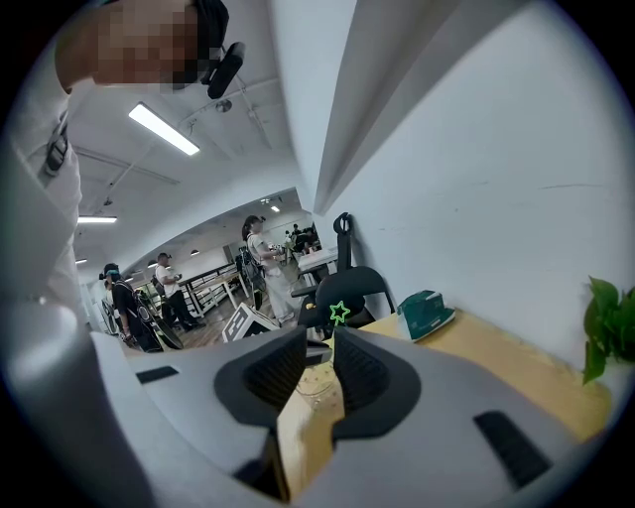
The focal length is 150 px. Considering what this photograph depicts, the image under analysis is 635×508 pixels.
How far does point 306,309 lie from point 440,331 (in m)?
1.23

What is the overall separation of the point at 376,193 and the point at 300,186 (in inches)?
108.73

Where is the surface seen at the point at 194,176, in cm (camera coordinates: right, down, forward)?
(-301.5, -188.3, 277.2)

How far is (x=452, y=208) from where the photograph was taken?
315 millimetres

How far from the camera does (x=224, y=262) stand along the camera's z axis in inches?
174.51

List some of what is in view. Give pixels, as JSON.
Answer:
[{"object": "clear cup", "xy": [317, 381]}, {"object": "star", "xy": [339, 313]}]

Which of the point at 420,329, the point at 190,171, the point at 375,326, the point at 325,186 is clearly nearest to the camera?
the point at 420,329

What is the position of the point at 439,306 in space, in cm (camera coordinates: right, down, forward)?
(34.6, 15.2, 35.4)

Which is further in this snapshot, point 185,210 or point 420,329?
point 185,210

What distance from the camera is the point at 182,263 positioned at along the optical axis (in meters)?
4.25

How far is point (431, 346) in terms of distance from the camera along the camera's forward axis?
0.951 ft

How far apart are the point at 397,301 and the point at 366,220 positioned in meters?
0.55

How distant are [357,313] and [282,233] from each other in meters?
3.96

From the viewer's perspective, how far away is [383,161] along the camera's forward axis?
539mm

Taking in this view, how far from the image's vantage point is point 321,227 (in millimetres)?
3246

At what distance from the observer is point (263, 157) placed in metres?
2.92

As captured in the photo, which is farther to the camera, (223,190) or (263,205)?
(263,205)

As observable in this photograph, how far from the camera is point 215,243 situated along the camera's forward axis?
433.1cm
